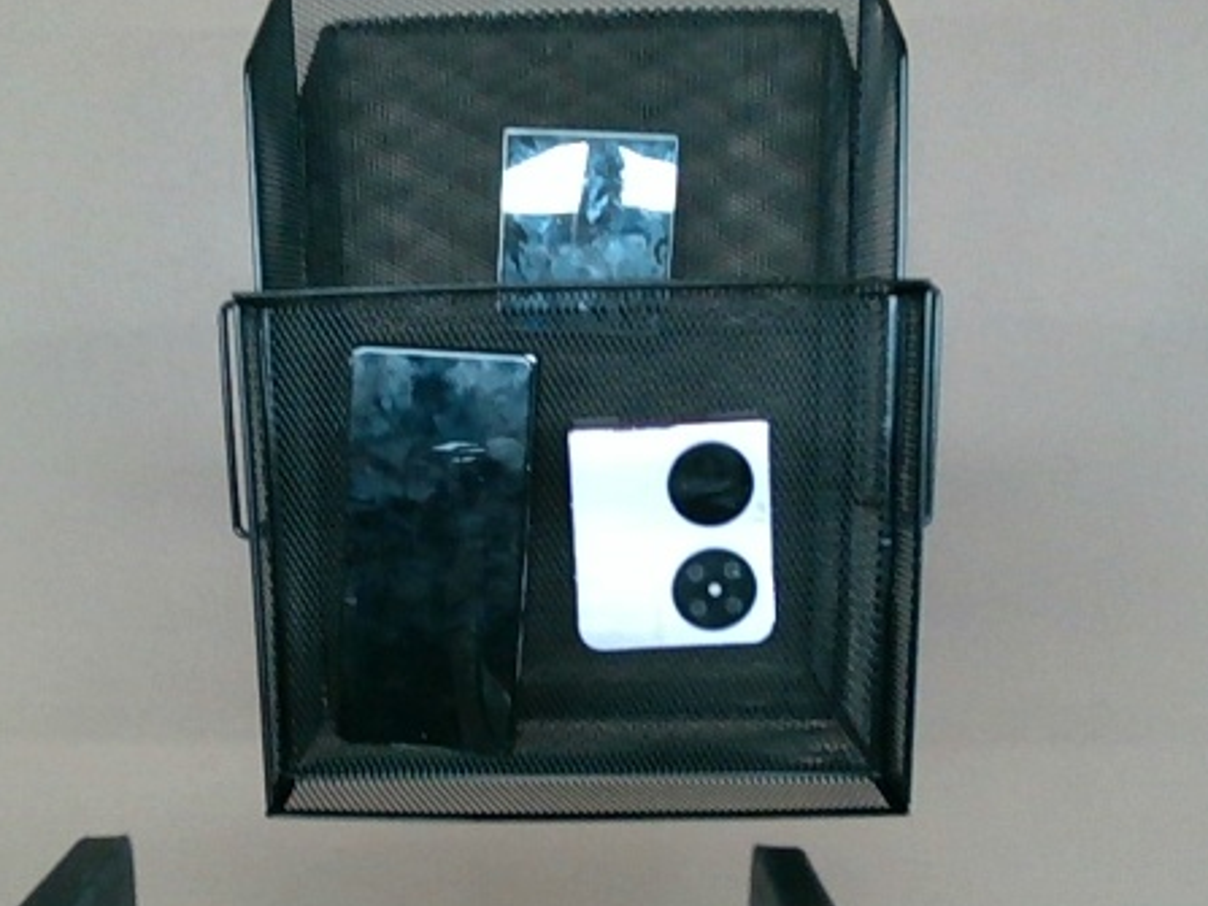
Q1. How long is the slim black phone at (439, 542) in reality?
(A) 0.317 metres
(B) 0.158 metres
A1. B

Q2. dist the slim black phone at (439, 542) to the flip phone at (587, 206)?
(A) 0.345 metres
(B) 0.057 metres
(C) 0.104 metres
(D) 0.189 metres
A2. D

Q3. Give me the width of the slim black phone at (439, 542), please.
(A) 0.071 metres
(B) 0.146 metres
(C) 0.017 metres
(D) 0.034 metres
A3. A

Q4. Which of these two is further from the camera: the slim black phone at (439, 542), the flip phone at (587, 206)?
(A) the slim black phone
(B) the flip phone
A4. B

